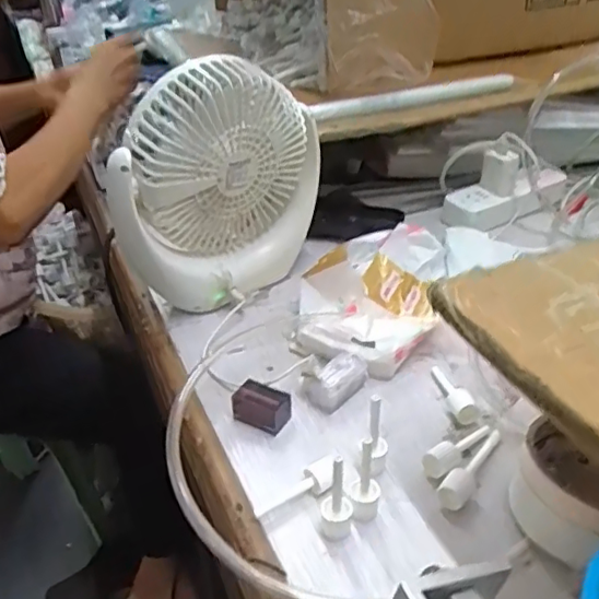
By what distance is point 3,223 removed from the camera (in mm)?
658

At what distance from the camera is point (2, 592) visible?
1.208 meters

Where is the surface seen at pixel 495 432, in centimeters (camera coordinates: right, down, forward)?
(14.1, 9.5, 45.7)

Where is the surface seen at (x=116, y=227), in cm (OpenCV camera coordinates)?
(-20.1, -7.9, 70.0)

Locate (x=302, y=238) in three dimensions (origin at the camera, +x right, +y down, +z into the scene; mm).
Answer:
(3, -61, 641)

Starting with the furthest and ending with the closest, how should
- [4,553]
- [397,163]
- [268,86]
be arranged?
[4,553], [397,163], [268,86]

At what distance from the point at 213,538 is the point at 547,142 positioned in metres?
0.666

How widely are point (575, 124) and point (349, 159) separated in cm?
28.5

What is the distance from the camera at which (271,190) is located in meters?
0.597

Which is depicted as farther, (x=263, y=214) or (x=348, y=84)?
(x=348, y=84)

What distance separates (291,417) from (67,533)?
952 millimetres

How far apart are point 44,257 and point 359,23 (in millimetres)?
577

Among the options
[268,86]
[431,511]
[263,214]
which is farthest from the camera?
[263,214]

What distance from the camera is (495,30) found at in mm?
835

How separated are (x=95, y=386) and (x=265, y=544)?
1.965 ft

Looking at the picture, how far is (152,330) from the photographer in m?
0.560

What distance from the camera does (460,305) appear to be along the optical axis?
348 millimetres

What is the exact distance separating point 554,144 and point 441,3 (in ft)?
0.747

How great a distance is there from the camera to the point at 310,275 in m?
0.561

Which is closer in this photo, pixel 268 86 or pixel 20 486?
pixel 268 86

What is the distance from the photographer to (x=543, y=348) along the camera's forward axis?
0.314 metres

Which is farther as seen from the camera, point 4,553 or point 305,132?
point 4,553

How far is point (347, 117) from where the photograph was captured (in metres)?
0.662
